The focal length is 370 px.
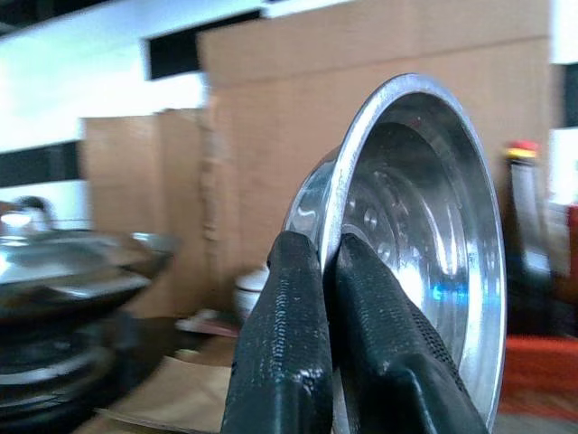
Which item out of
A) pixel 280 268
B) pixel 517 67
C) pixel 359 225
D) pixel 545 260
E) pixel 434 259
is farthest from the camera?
pixel 517 67

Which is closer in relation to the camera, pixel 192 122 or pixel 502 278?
pixel 502 278

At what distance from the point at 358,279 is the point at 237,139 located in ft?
2.057

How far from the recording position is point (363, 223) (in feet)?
0.550

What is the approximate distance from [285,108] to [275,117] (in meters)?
0.026

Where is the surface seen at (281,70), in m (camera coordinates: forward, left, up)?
(0.638, 0.014, 0.249)

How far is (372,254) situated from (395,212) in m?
0.104

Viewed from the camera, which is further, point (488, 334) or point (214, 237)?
point (214, 237)

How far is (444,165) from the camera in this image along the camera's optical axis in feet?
0.589

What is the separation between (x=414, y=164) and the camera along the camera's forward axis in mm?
176

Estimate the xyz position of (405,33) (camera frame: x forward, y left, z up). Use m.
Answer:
(0.561, -0.178, 0.278)

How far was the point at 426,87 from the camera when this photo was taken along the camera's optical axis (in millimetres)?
132

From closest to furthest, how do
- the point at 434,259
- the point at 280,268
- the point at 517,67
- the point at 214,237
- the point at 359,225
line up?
the point at 280,268, the point at 359,225, the point at 434,259, the point at 517,67, the point at 214,237

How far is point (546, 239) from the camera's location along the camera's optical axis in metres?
0.399

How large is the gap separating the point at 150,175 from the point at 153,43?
34.9cm

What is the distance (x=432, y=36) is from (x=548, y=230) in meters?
0.322

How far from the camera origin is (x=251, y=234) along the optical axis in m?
0.673

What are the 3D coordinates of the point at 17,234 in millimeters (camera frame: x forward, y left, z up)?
(433, 323, -25)

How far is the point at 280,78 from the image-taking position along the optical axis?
0.639 m

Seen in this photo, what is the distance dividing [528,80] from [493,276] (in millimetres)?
449

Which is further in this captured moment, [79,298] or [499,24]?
[499,24]

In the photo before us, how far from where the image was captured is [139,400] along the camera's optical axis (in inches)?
15.36

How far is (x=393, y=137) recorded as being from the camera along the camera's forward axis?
0.525 feet
